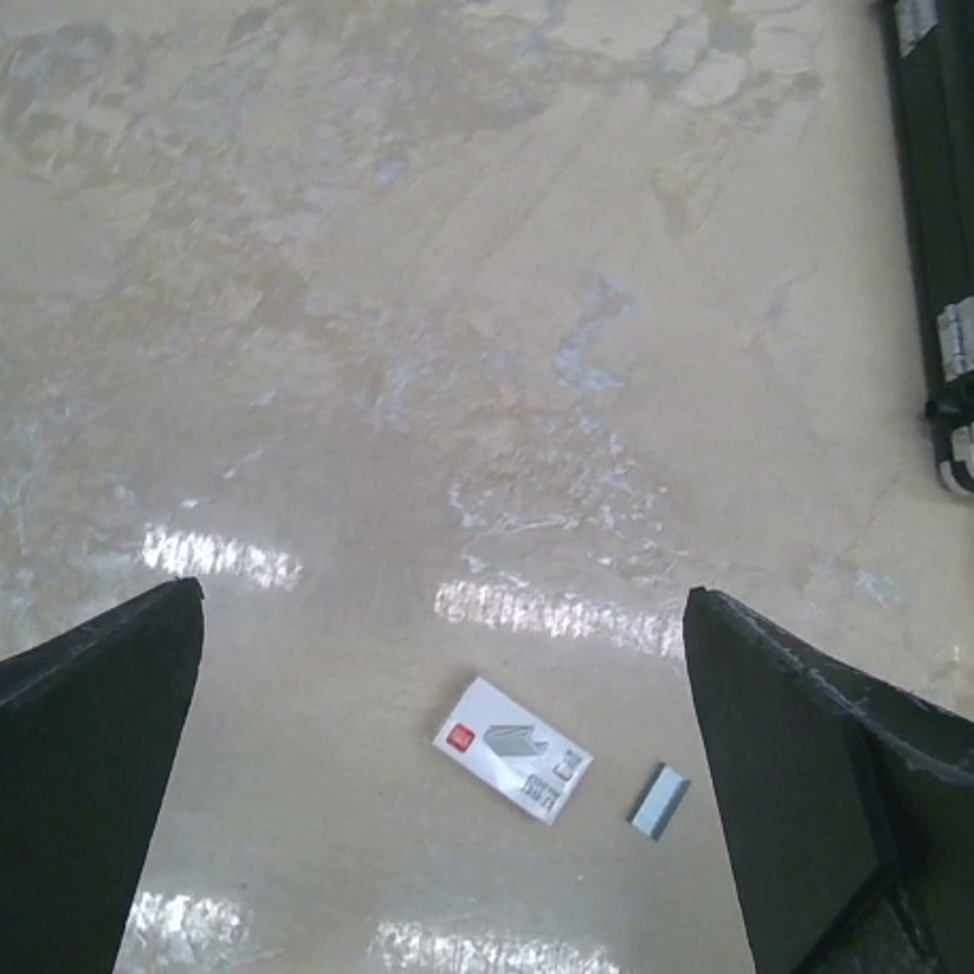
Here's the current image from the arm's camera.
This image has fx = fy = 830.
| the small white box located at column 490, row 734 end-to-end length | 2.0 inches |
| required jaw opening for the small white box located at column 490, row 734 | 1.1 inches |
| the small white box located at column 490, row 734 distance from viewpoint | 12.0 inches |
